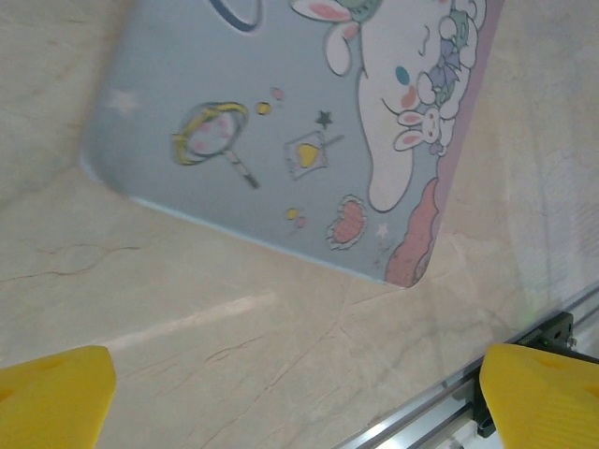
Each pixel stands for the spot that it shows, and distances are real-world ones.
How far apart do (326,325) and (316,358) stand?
0.020 metres

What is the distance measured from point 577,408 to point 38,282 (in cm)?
16.3

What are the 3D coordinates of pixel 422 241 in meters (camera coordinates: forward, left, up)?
(0.147, -0.052, -0.006)

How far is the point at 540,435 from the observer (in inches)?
2.87

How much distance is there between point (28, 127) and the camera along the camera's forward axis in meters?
0.129

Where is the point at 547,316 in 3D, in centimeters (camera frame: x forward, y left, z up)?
(41.2, -28.7, -10.3)

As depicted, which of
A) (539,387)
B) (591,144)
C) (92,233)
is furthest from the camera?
(591,144)

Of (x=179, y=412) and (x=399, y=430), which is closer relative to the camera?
(x=179, y=412)

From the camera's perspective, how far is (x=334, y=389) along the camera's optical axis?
0.760 ft

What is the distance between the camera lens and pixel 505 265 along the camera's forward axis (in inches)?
13.52

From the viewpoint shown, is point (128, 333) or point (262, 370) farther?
point (262, 370)

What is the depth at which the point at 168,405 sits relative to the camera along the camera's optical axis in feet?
0.561

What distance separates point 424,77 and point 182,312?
0.143m

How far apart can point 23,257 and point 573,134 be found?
1.628ft

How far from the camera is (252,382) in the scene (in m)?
0.196

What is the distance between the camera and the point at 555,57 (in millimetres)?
354

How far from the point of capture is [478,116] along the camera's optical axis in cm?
29.0

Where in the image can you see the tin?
(281, 131)
